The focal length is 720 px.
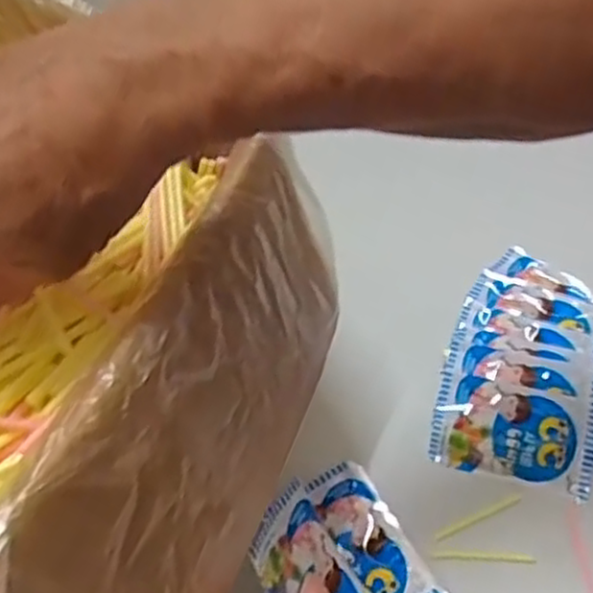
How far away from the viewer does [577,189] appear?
546 millimetres

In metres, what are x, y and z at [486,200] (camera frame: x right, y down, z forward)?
(0.154, -0.078, 0.577)

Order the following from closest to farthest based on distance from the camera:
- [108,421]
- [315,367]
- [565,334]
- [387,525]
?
[108,421], [315,367], [387,525], [565,334]

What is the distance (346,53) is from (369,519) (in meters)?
0.310

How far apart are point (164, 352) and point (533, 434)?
0.967 feet

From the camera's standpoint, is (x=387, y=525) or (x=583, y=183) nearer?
(x=387, y=525)

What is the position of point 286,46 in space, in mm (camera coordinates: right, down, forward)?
(-3, -81, 231)

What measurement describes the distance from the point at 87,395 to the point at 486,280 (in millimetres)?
384

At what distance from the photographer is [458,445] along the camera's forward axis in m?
0.481

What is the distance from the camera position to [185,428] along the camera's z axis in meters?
0.288

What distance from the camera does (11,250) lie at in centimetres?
23.1

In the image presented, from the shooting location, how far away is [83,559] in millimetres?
246

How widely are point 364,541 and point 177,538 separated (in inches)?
7.50

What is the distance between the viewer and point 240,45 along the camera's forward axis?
0.227 meters

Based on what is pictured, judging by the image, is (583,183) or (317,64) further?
(583,183)

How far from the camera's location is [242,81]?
8.89 inches

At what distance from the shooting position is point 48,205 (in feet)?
0.749

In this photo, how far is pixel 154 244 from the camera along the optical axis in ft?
1.084

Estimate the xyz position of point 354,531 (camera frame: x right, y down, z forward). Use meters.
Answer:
(0.036, 0.145, 0.451)

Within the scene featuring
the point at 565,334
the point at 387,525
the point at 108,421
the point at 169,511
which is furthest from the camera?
the point at 565,334

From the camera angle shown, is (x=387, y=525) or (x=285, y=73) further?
(x=387, y=525)

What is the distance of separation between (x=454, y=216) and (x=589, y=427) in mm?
206

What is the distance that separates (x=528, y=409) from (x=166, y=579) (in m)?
0.282
